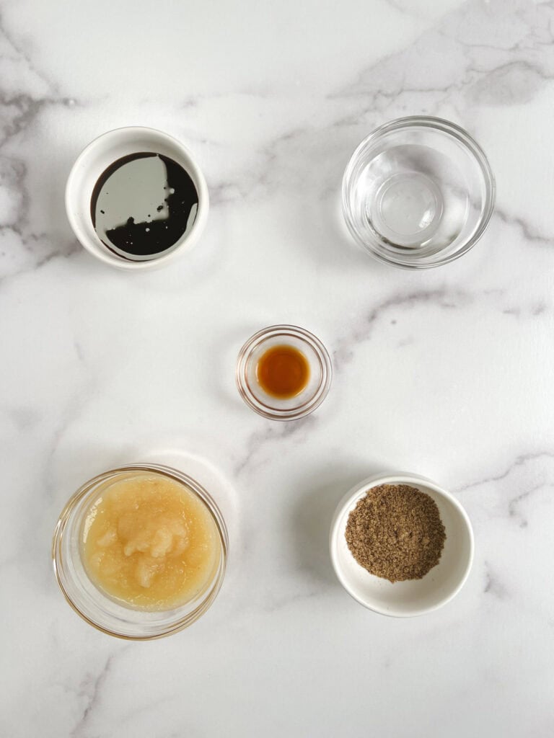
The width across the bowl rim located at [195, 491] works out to 11.0 centimeters.
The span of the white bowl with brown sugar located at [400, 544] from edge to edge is 9.0 centimeters.
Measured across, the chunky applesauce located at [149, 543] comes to 8.4 centimeters.
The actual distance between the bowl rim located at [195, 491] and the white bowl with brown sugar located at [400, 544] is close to 13.5 centimeters.
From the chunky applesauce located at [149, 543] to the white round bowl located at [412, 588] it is 17.1 centimeters.
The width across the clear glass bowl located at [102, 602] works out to 11.0 centimeters.
